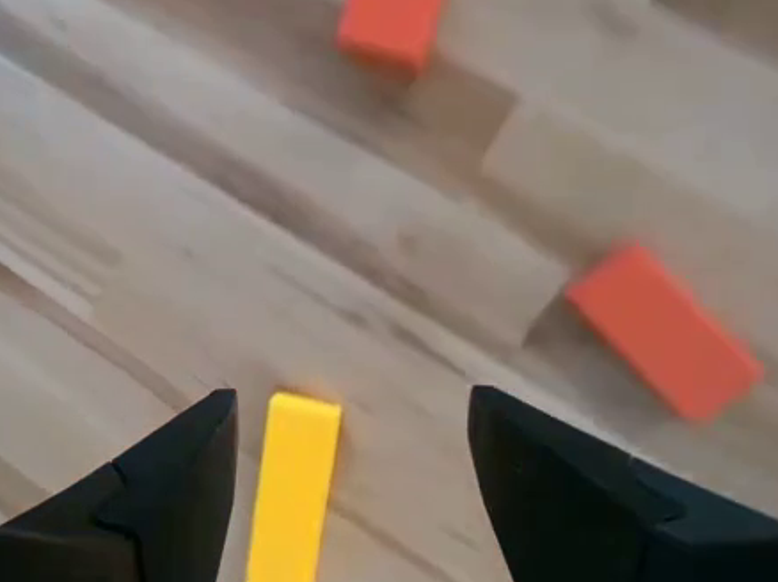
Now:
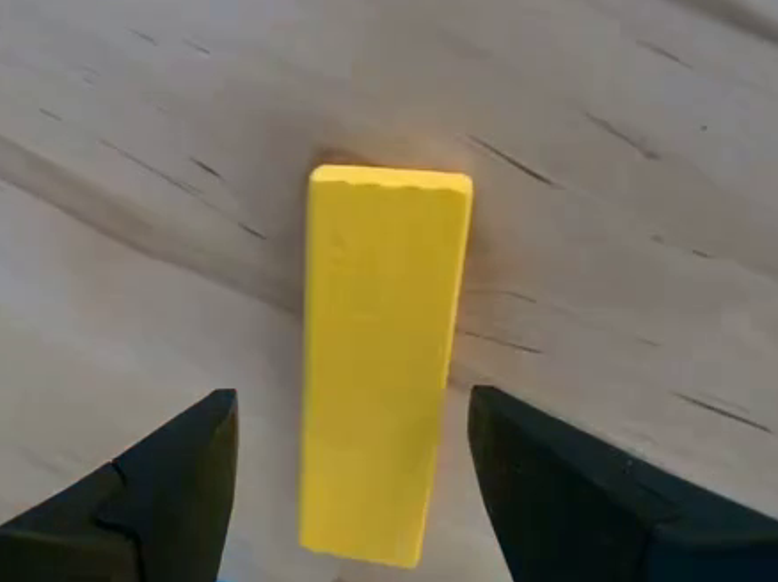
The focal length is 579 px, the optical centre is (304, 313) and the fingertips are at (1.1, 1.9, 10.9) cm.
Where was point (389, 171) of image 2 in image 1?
[305, 400]
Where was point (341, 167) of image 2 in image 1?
[283, 396]
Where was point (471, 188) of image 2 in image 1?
[340, 414]
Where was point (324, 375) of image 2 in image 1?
[265, 492]
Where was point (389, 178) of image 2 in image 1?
[302, 405]
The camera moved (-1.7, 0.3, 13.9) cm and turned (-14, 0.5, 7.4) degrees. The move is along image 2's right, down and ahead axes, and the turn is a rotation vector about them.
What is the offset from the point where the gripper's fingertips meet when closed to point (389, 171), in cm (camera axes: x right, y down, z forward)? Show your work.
Same point in image 1: (305, 400)
Lens distortion: small
With the camera's turn undone = (305, 400) rotated by (14, -0.5, -7.4) degrees = (302, 258)
Disparity in x = 302 - 389 = -87 px
Pixels from centre = 302 - 304 = -2 px
Depth = (focal length * move right - pixels from centre * move ahead) / disparity = (579 * (-1.7) - (-2) * 13.9) / (-87) = (-984.3 - (-27.8)) / (-87) = -956.5 / (-87) = 11.0 cm
Right of the camera = (x - centre x) * depth / focal length = (389 - 304) * 11.0 / 579 = 1.6 cm
Down from the camera = (y - centre y) * depth / focal length = (171 - 313) * 11.0 / 579 = -2.7 cm
From the fingertips = (right, down, depth) - fingertips = (1.6, -2.7, 11.0) - (1.1, 1.9, 10.9) = (0.5, -4.6, 0.1) cm
If I closed now, would that point be between the fingertips? no
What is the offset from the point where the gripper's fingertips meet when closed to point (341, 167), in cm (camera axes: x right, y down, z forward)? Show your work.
Same point in image 1: (283, 396)
Lens distortion: small
With the camera's turn undone = (283, 396) rotated by (14, -0.5, -7.4) degrees = (280, 256)
Disparity in y = 256 - 167 = 89 px
Pixels from centre = 256 - 313 = -57 px
Depth = (focal length * move down - pixels from centre * move ahead) / disparity = (579 * 0.3 - (-57) * 13.9) / 89 = (173.7 - (-792.3)) / 89 = 966 / 89 = 10.9 cm
Right of the camera = (x - centre x) * depth / focal length = (341 - 304) * 10.9 / 579 = 0.7 cm
Down from the camera = (y - centre y) * depth / focal length = (167 - 313) * 10.9 / 579 = -2.7 cm
From the fingertips = (right, down, depth) - fingertips = (0.7, -2.7, 10.9) - (1.1, 1.9, 10.9) = (-0.4, -4.6, 0.0) cm
If I closed now, would that point be between the fingertips? no
